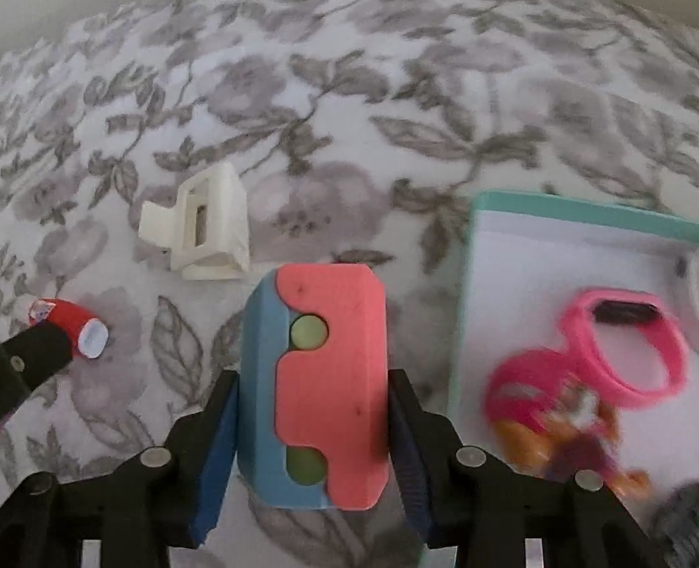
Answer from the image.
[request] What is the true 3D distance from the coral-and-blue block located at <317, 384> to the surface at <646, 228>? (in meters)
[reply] Approximately 0.166 meters.
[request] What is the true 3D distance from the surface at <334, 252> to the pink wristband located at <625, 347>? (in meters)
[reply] Approximately 0.145 meters.
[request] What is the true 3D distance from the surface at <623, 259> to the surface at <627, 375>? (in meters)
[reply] Approximately 0.056 meters.
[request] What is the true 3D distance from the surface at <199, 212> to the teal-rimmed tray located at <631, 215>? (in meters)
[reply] Approximately 0.201 meters.
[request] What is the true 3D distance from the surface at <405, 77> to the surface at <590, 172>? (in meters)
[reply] Approximately 0.124 meters.
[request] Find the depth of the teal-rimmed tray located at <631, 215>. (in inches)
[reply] Approximately 5.9 inches.
